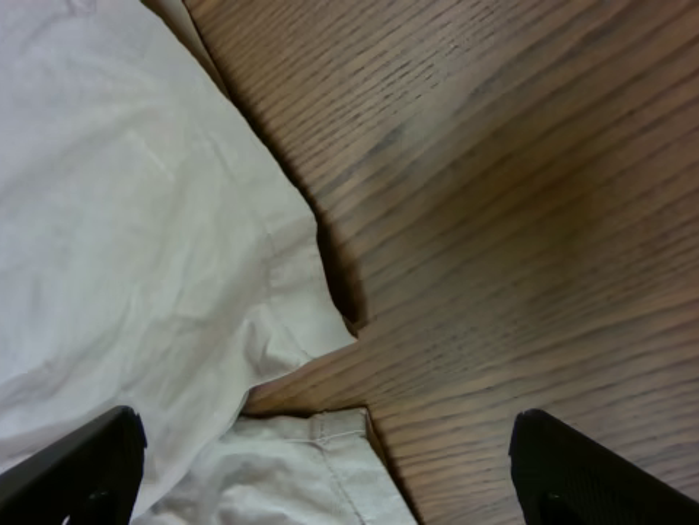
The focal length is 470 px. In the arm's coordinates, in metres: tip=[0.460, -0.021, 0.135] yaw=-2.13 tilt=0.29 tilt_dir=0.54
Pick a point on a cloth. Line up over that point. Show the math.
Cloth: at (95, 274)
Going straight down, the gripper lands at: (404, 249)
Offset right in the image ≈ -0.182 m
Offset up in the image ≈ -0.029 m
Image right, in the arm's axes = (cos(yaw), sin(yaw)) = (cos(-2.13), sin(-2.13)) = (-0.531, -0.848)
Image up, in the arm's axes = (-sin(yaw), cos(yaw)) = (0.848, -0.531)
Move = offset right × image right + offset up × image up = -0.182 × (-0.531, -0.848) + (-0.029) × (0.848, -0.531) = (0.072, 0.170) m
Goal = tip + move = (0.460, -0.021) + (0.072, 0.170) = (0.532, 0.149) m
Distance to move = √(0.072² + 0.170²) = 0.185 m
Lined up before the move (within 0.02 m)? 0.185 ≥ 0.02, so no
